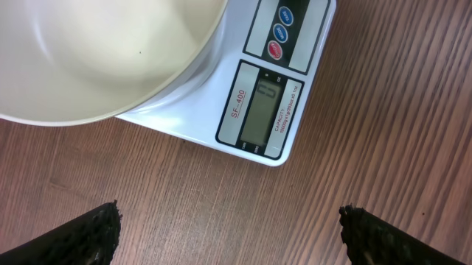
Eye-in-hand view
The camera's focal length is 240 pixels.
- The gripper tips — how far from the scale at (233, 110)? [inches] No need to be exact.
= 4
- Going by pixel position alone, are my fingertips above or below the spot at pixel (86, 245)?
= above
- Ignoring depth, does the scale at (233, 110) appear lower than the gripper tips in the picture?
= no
